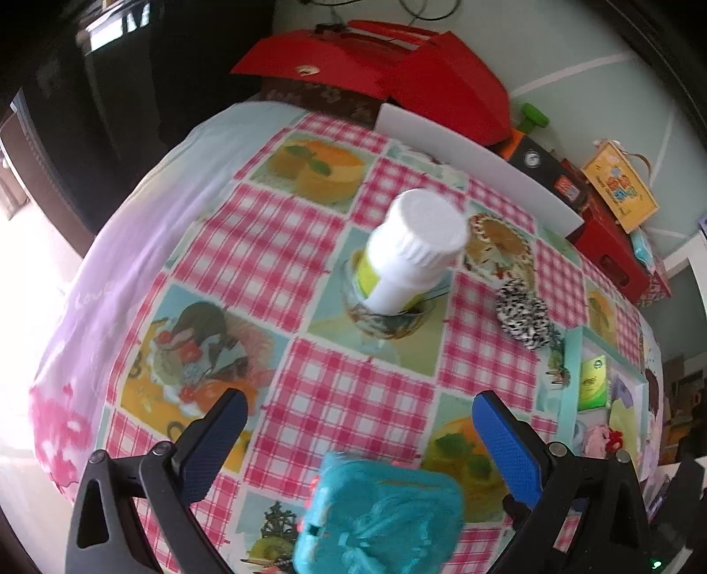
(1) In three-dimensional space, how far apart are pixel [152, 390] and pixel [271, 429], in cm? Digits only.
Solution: 9.8
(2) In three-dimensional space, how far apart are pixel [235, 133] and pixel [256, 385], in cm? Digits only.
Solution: 30.4
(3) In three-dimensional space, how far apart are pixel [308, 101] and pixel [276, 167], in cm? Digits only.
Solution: 33.4
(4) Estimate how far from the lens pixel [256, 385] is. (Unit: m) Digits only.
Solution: 0.183
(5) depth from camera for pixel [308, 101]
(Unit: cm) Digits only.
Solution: 43.6
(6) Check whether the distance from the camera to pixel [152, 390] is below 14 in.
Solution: yes
